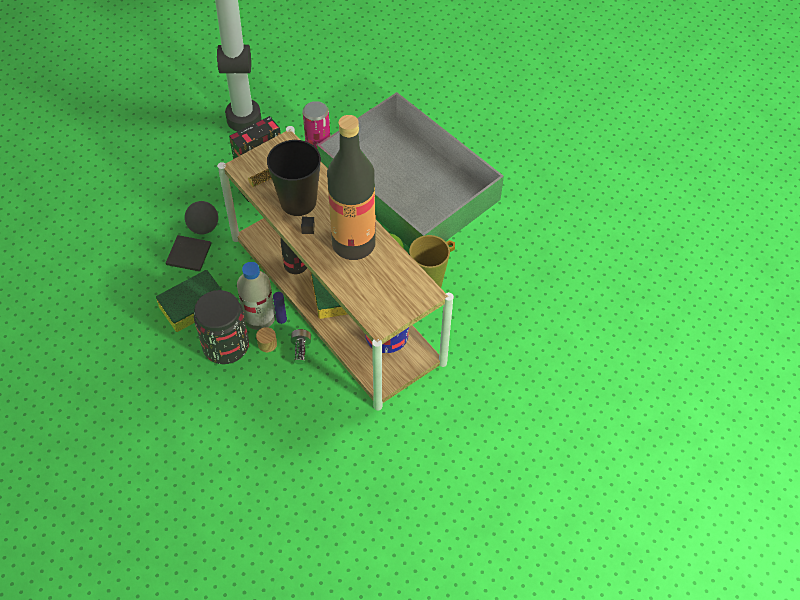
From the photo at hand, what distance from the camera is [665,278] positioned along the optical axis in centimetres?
206.5

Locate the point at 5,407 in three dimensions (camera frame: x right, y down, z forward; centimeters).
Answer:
(-71.1, 19.4, 189.1)

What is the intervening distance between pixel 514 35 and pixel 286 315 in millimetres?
923

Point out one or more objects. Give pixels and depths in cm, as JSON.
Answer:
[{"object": "can", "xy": [316, 122], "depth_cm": 211.8}, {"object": "sponge", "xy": [185, 299], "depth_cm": 198.1}]

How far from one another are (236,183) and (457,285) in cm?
47.1

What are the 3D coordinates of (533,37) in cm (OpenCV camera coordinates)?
(31.1, -61.1, 244.1)

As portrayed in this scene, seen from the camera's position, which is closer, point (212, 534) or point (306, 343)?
point (212, 534)

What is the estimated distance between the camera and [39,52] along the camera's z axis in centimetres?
239.6

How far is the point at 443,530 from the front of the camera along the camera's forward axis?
177.1 cm

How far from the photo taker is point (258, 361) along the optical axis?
1950mm

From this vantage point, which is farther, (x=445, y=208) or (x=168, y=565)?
(x=445, y=208)

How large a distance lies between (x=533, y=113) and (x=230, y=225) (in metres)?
0.72

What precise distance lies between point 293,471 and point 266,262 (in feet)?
1.45

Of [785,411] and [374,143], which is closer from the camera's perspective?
[785,411]

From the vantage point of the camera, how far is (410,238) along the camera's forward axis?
207.3cm

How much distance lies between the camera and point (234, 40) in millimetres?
2079

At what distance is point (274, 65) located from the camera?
2381 millimetres

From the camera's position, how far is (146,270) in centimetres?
206.2
